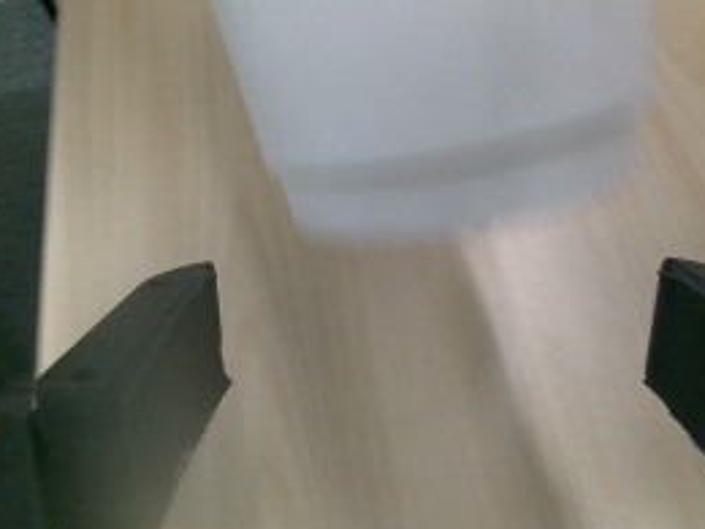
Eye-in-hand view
**Which is nearer to us in this shot, point 226,337 or point 410,503?**
point 410,503

**Next: point 698,145 or point 6,23, which is closer to the camera?**
point 698,145

**What's the range from the camera to point 662,139? Measure in inches. Just the number.**
7.5

**From where this photo was taken, how far away is point 611,527? Measure in inches. Just the number.**
6.0

**How far do you reckon point 6,23 is from point 698,145? Measure in inches. Just the number.**
57.0

**Estimate the camera's range to point 625,364. Measure in inches. Just the number.**
6.6

**Using depth, how far is point 226,337 from point 410,503? Measure in inches. Just the number.**
3.0

